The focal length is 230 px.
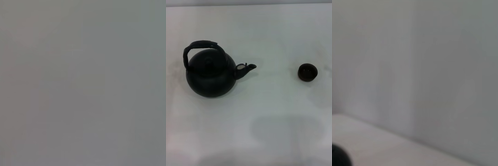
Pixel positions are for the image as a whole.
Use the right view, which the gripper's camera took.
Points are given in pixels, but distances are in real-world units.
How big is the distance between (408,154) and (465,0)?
0.371m

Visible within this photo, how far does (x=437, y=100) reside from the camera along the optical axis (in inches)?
21.48

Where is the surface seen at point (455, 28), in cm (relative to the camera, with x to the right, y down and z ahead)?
(8.4, -11.3, 48.8)

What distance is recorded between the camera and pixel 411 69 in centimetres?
59.3

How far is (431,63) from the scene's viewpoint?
54.4 centimetres

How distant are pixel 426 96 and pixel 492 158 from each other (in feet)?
0.662

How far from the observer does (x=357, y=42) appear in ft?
2.450

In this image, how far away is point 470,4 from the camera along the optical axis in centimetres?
45.9

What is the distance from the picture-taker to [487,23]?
43.9 cm

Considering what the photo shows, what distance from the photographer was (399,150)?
0.589 meters

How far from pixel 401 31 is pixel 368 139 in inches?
12.55

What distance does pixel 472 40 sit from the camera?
1.521ft

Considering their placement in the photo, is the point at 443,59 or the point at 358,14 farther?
the point at 358,14

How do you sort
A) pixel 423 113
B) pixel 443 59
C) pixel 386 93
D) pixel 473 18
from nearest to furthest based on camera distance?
pixel 473 18
pixel 443 59
pixel 423 113
pixel 386 93

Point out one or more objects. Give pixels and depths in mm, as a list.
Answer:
- pale wall (439, 71): 530 mm

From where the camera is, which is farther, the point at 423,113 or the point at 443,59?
the point at 423,113

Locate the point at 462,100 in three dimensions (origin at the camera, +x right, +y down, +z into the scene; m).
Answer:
(0.101, 0.037, 0.497)

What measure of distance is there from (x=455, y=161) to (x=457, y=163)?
0.42 inches
